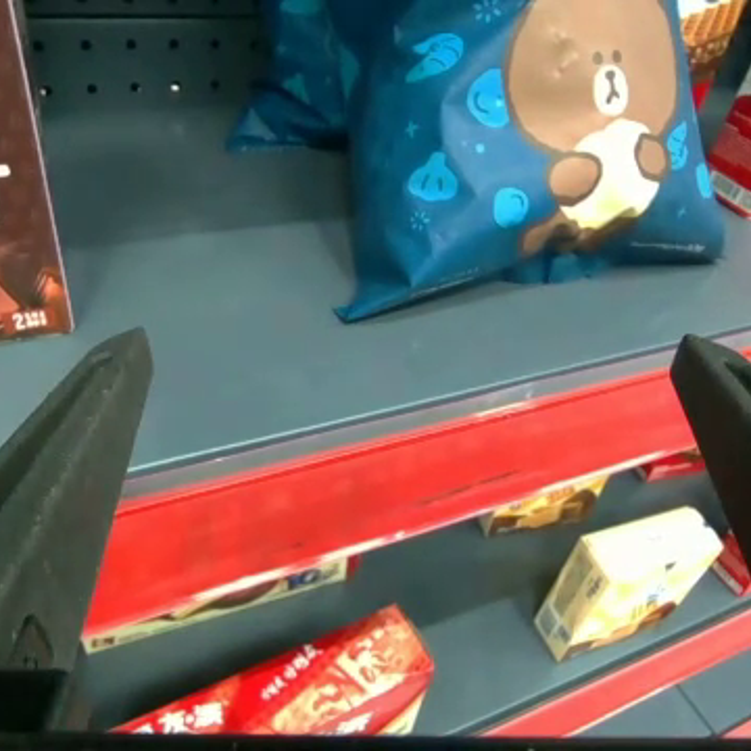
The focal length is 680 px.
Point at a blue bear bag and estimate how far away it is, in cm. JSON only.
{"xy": [530, 174], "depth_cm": 26.1}
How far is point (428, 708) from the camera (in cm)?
58.8
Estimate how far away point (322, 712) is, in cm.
46.3
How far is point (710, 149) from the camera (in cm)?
39.8
